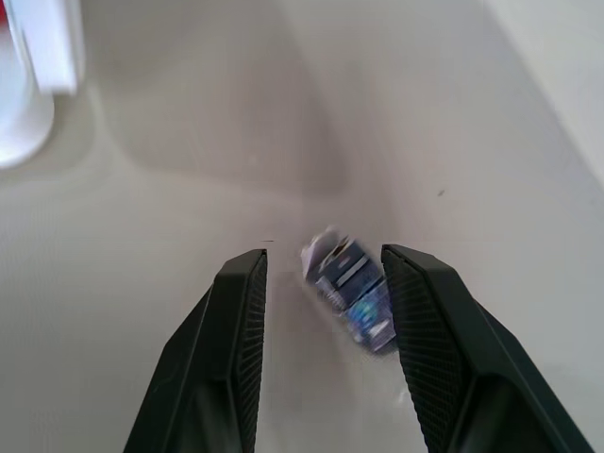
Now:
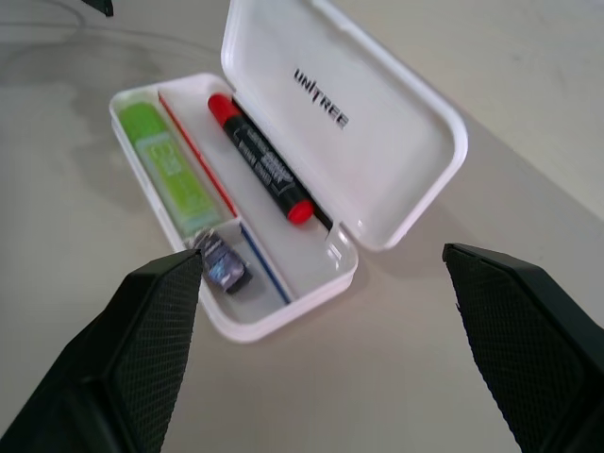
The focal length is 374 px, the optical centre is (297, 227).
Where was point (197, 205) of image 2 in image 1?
out of view
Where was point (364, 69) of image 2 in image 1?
out of view
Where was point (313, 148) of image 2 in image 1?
out of view
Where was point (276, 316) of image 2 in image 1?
out of view
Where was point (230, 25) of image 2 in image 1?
out of view
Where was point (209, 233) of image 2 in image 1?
out of view
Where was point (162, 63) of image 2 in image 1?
out of view
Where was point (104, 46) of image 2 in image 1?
out of view
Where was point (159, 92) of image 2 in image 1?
out of view
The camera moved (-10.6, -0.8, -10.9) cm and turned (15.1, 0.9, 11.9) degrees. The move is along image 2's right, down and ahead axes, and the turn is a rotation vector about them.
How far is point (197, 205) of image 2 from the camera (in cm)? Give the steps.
In image 1: out of view, so can't triangulate
Estimated depth ~ 21.1 cm
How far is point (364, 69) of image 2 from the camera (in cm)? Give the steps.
In image 1: out of view, so can't triangulate
Estimated depth ~ 17.8 cm
